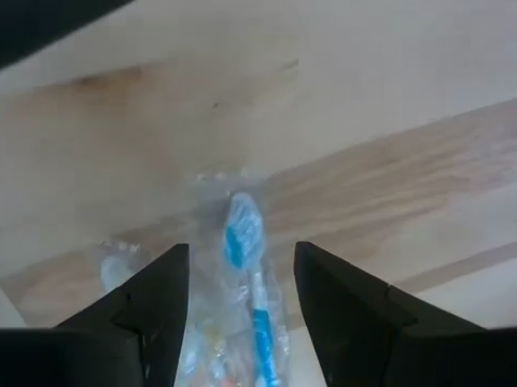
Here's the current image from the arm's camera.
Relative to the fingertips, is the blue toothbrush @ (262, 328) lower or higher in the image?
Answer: lower
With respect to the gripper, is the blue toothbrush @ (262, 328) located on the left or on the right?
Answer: right
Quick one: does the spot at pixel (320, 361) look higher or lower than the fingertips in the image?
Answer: lower
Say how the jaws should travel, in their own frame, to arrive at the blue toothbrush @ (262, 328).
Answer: right: 0.013 meters, down: 0.065 meters, forward: 0.043 meters
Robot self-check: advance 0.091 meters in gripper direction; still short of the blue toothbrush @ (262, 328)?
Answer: nope
